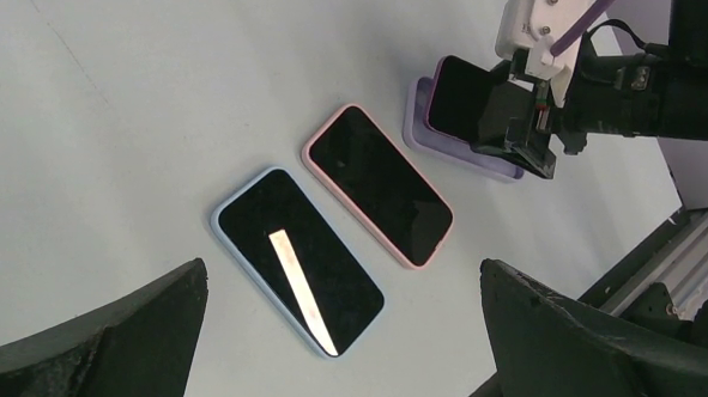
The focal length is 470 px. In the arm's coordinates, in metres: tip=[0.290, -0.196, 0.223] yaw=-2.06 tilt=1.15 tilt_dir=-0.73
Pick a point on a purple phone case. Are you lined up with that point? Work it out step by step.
Purple phone case: pixel (423, 140)
Spot straight below the gripper: (205, 297)
Error right in the picture ≈ 0.194 m
Error up in the picture ≈ 0.149 m
Picture right, in the arm's axes = (cos(yaw), sin(yaw)) = (cos(-2.06), sin(-2.06)) = (-0.470, -0.883)
Picture up, in the arm's axes = (-sin(yaw), cos(yaw)) = (0.883, -0.470)
Move = error right * picture right + error up * picture up = 0.194 * (-0.470, -0.883) + 0.149 * (0.883, -0.470) = (0.040, -0.241) m
Goal = tip + move = (0.290, -0.196) + (0.040, -0.241) = (0.330, -0.437) m
Length of the move = sqrt(0.040^2 + (-0.241)^2) = 0.244 m
Lined up (within 0.02 m)? 0.244 >= 0.02, so no
